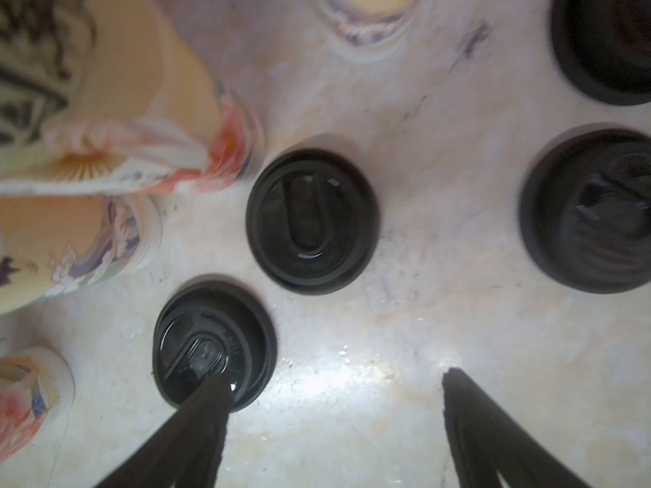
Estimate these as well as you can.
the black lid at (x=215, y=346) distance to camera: 186 mm
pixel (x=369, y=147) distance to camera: 179 mm
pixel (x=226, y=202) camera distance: 196 mm
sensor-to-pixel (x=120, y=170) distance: 88 mm
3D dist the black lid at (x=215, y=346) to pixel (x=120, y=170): 131 mm
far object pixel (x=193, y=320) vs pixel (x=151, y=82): Pixel (x=193, y=320)
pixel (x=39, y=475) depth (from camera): 239 mm
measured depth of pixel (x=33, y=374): 206 mm
